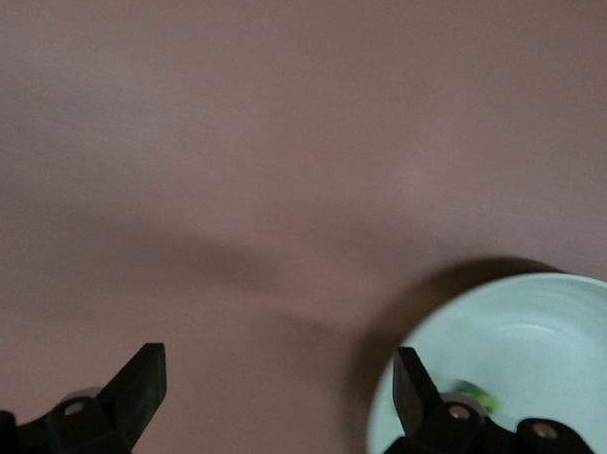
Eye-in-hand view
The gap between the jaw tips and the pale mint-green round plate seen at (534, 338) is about 17.9 cm.
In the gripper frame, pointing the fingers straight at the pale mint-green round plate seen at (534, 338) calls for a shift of 15.8 cm to the right and 2.3 cm down.
